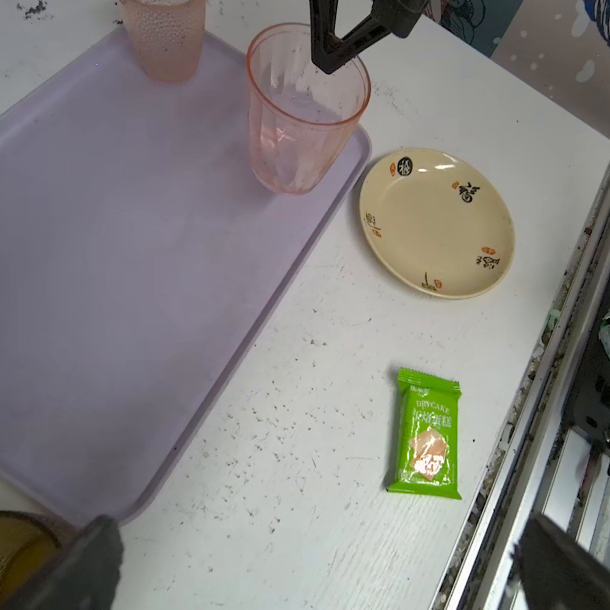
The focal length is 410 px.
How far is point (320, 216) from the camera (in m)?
0.372
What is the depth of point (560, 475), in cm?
32.6
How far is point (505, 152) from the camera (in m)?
0.455
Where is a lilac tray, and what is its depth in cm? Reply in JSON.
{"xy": [54, 294], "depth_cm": 30.2}
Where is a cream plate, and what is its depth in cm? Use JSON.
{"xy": [437, 220], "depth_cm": 39.7}
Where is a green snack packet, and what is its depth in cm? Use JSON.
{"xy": [425, 472], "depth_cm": 29.3}
